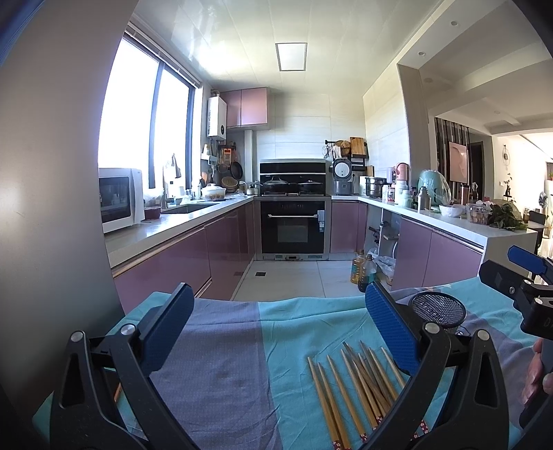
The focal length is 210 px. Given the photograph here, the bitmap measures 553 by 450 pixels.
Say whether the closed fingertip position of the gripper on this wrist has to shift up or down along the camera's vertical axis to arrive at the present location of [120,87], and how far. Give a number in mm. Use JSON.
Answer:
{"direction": "up", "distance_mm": 1001}

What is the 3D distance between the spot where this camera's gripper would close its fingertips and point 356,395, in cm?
17.4

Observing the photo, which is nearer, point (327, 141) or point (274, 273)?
point (274, 273)

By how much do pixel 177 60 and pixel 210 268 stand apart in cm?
200.3

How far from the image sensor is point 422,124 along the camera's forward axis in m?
1.480

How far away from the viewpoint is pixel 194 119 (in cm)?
210.0

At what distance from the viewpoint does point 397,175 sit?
1.741 meters

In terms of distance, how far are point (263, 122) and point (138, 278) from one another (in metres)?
2.499

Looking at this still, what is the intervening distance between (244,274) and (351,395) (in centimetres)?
202.4

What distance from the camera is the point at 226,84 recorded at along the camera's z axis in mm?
2315

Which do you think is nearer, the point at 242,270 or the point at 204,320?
the point at 204,320

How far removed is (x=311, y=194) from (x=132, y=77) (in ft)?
7.518

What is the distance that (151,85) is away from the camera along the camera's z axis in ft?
4.335

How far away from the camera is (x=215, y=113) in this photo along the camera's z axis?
7.411ft

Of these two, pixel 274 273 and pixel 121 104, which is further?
pixel 274 273

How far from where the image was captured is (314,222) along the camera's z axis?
95.91 inches

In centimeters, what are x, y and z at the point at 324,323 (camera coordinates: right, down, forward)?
(6.8, 15.0, 29.3)

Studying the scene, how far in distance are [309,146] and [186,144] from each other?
5.415ft

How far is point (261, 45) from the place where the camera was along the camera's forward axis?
4.885 ft

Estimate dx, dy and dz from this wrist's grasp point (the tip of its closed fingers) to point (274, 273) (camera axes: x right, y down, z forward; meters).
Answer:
(-0.048, 0.495, 2.097)

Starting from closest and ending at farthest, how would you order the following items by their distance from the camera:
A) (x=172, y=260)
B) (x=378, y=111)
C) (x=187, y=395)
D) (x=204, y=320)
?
(x=187, y=395)
(x=204, y=320)
(x=172, y=260)
(x=378, y=111)

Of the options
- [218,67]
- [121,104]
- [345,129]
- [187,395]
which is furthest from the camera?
[345,129]

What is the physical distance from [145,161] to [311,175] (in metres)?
1.998

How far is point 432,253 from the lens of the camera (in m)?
0.916

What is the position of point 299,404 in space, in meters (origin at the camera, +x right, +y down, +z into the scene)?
(0.021, 0.185, 0.160)

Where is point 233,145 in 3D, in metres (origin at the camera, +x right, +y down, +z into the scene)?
(-0.636, -1.111, 2.829)

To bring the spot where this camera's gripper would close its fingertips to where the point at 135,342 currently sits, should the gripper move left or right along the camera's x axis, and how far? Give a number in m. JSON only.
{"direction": "left", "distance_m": 0.052}
